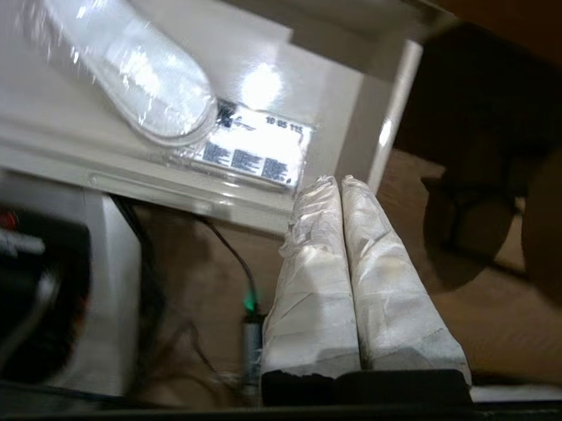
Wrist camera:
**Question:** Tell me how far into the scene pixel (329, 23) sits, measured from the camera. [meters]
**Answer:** ~0.609 meters

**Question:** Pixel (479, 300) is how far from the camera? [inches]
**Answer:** ~49.4 inches

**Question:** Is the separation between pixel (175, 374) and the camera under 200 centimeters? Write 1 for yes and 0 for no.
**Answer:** 1

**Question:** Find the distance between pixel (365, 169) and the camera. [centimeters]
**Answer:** ~50.7 centimeters

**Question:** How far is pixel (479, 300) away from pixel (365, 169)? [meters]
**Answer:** ~1.011 meters

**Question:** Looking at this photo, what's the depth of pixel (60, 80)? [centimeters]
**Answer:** ~56.1 centimeters

